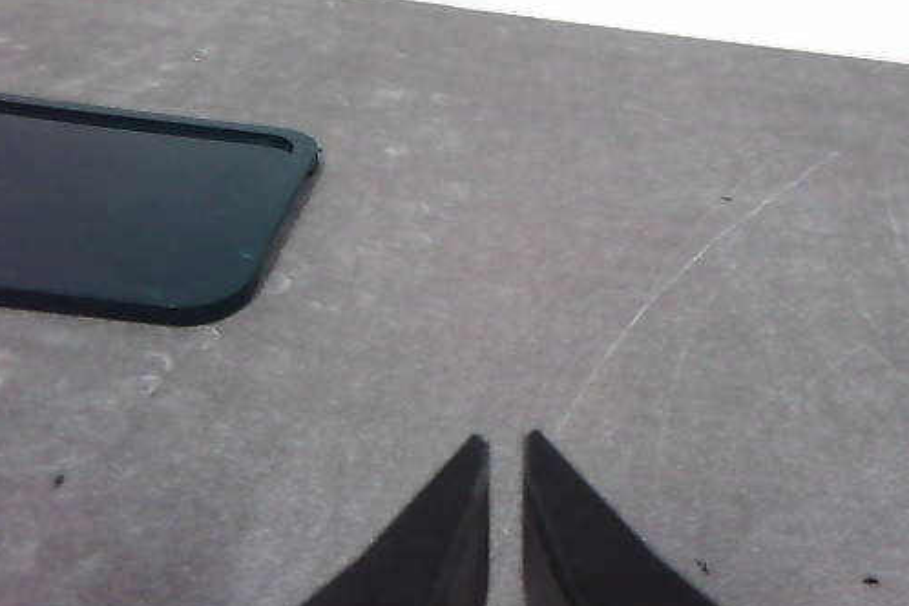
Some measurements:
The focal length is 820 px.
**Question:** Does aligning the hand with the black tray at pixel (79, 210) involve moving right?
A. No
B. Yes
**Answer:** A. No

**Question:** Question for the scene: gripper goes 400 millimeters ahead in its facing direction — is the black tray at pixel (79, 210) still beyond it?
A. No
B. Yes
**Answer:** A. No

